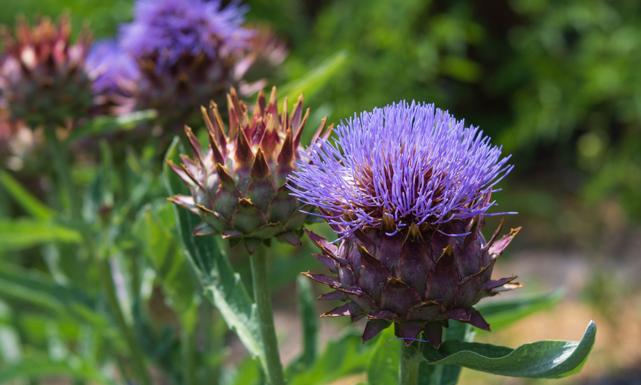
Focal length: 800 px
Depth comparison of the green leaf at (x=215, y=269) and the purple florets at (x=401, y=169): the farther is the green leaf.
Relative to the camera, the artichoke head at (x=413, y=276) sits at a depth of 30.9 cm.
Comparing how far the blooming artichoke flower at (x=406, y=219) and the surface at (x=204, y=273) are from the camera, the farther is the surface at (x=204, y=273).
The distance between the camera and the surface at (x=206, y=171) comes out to 35.7 cm.
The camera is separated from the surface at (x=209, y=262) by 38.6 cm.
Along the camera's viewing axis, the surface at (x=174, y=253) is 42.9 cm out.
